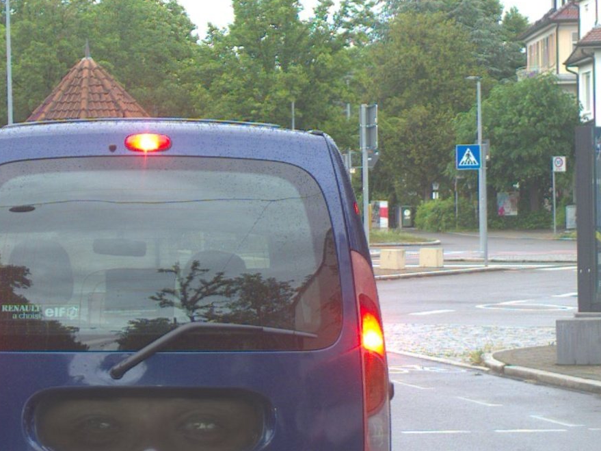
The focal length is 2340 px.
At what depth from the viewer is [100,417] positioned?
22.9 ft

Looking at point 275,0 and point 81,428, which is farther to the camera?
point 275,0

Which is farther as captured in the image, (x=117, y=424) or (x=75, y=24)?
(x=75, y=24)

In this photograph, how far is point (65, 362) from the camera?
22.9ft

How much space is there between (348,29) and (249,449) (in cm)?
7139

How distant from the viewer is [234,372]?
7.05 m

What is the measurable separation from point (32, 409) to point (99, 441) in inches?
9.0

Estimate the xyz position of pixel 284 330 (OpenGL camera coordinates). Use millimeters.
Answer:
(-50, -316, -7063)

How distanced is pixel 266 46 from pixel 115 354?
2824 inches

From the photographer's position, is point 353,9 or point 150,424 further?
point 353,9

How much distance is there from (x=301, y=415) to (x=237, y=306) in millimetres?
393

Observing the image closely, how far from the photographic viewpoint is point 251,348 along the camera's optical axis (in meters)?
7.06

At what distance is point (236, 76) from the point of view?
258 ft

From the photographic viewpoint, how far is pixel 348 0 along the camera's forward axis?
7794 cm

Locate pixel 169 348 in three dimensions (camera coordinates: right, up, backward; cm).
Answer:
(-40, -37, -710)

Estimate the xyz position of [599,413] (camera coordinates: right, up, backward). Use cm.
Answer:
(239, -149, -1885)

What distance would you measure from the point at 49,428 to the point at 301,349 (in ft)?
2.61

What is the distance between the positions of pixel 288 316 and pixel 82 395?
69cm

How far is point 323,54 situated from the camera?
78862 millimetres

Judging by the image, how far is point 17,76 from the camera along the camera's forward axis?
261ft

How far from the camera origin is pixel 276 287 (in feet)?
24.5
